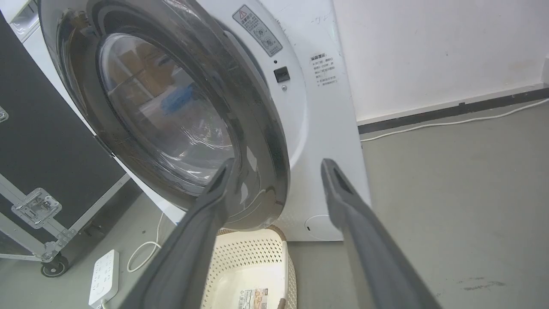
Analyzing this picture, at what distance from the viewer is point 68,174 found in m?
0.933

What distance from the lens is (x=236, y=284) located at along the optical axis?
593 mm

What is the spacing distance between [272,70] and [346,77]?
0.118m

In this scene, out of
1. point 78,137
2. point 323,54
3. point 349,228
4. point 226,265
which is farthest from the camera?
point 78,137

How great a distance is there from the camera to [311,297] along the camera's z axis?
50.5 centimetres

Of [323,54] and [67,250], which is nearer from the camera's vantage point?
[323,54]

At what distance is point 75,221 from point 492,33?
70.01 inches

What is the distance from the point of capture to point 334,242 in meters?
0.595

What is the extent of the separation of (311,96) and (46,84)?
47.80 inches

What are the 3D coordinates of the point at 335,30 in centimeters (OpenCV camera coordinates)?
(8.4, -16.2, 27.7)

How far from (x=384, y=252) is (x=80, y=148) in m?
1.344

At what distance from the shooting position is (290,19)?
281 millimetres

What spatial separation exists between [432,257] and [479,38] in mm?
711

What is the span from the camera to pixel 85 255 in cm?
100.5

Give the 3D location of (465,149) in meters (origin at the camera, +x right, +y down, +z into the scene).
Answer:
(0.638, -0.012, 0.672)

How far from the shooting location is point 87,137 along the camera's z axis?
1.032 m

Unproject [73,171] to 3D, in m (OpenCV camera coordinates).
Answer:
(-0.932, 0.088, 0.953)

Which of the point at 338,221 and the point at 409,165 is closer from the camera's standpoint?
the point at 338,221

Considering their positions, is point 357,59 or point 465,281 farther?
point 357,59

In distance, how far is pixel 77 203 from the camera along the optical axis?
0.949 m

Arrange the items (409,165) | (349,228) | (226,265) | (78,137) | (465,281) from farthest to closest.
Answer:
1. (78,137)
2. (409,165)
3. (226,265)
4. (465,281)
5. (349,228)

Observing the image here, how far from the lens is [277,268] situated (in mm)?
578

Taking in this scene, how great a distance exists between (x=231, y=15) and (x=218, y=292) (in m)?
0.676
